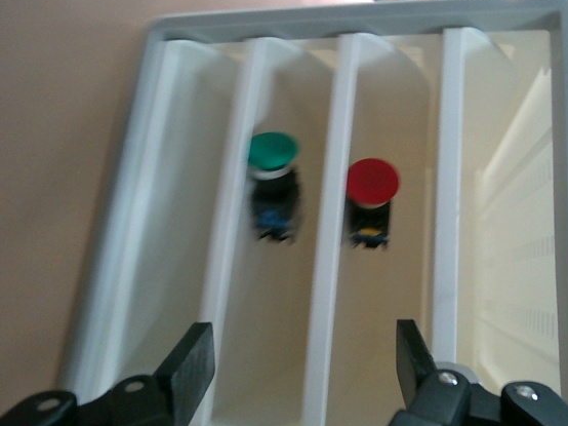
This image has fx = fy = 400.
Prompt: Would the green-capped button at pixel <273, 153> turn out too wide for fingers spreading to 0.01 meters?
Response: yes

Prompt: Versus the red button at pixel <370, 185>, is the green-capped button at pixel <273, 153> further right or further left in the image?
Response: left

